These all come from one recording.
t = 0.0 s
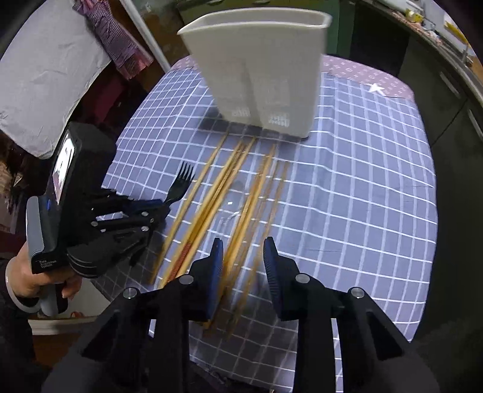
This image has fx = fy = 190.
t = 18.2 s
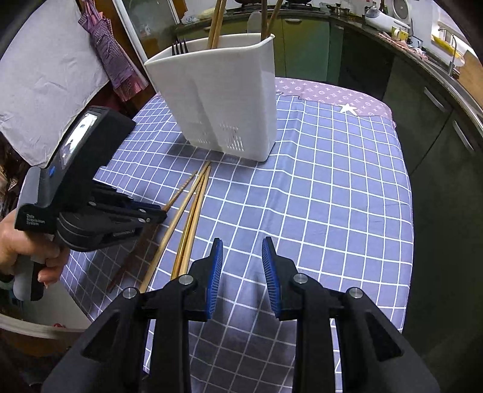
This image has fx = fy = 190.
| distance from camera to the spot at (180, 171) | 27.0cm. |
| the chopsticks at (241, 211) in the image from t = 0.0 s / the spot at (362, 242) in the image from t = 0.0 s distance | 14.9cm. |
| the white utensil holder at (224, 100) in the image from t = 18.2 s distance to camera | 17.3cm. |
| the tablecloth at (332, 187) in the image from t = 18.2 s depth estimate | 21.5cm. |
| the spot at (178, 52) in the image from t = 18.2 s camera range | 17.7cm. |
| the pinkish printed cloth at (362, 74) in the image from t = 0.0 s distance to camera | 25.3cm. |
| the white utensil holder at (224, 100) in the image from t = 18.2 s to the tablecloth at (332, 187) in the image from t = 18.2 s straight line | 16.5cm. |
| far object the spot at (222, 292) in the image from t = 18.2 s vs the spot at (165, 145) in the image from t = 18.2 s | The spot at (165, 145) in the image from t = 18.2 s. |
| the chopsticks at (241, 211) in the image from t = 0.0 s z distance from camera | 21.8cm. |
